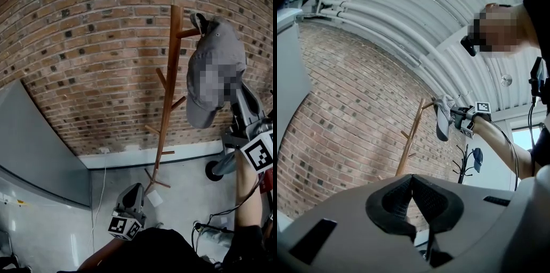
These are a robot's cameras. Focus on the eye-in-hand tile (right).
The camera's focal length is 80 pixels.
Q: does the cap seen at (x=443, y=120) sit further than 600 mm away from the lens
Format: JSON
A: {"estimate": false}
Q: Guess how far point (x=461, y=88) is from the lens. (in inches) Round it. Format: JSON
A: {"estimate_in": 41}
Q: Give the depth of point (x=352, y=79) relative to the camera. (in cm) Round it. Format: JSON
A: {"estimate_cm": 53}
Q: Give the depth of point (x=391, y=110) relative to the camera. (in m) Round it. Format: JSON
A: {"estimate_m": 0.75}
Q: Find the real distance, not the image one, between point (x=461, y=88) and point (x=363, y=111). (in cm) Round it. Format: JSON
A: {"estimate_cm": 137}
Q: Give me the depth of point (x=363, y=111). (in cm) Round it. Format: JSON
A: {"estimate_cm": 59}
